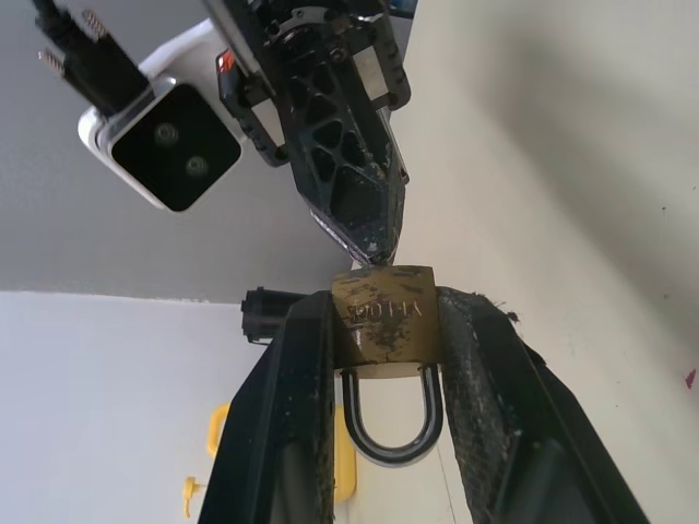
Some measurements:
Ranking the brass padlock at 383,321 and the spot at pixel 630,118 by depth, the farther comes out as the spot at pixel 630,118.
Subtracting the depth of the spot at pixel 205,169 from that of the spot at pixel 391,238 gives -6.1 centimetres.
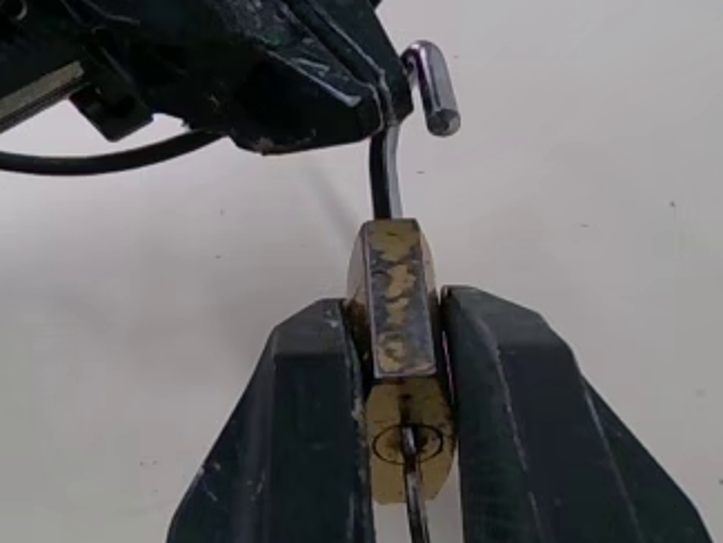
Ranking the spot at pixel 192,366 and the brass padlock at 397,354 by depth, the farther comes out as the spot at pixel 192,366.
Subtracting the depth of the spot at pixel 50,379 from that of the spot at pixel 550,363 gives -21.3 centimetres.
